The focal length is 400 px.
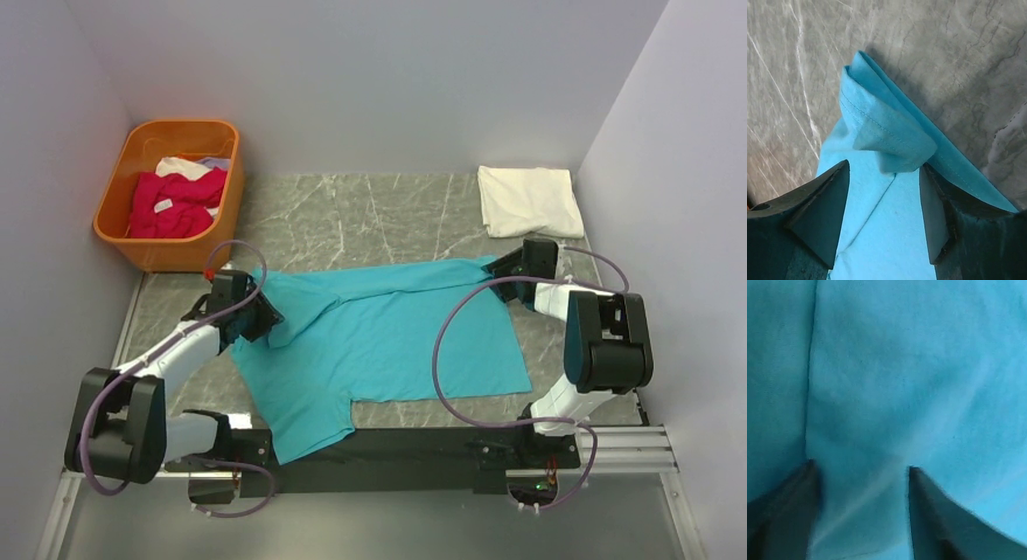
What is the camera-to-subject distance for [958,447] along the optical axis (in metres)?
0.187

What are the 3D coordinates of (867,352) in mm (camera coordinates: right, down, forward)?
(-8, -26, 154)

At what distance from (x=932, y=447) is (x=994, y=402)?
3.8cm

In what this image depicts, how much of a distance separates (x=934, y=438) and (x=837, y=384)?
0.053m

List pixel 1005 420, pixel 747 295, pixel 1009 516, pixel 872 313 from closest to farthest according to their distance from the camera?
pixel 747 295
pixel 872 313
pixel 1005 420
pixel 1009 516

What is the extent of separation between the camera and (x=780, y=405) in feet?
0.475

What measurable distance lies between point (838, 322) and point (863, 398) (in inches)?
1.26

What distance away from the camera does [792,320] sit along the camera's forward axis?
5.40 inches

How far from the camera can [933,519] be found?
9.4 centimetres

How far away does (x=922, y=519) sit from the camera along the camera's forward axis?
9.8cm

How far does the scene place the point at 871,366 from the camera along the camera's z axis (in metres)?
0.157

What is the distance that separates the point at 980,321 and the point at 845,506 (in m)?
0.098

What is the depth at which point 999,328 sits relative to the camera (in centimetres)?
17.9

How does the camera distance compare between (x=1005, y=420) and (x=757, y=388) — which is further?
(x=1005, y=420)

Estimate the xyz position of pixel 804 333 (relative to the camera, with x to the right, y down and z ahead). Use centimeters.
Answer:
(-2.9, -3.1, 14.1)

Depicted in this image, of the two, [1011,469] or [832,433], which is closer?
[832,433]

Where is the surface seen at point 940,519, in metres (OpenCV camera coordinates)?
(0.012, 0.023, 0.093)

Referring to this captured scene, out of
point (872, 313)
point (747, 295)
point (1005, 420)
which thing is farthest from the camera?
point (1005, 420)

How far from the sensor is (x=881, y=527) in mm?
183

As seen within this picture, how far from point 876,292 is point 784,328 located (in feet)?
0.119

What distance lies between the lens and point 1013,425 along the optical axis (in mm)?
196

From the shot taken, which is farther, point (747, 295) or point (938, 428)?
point (938, 428)

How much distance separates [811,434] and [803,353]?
3.1 cm
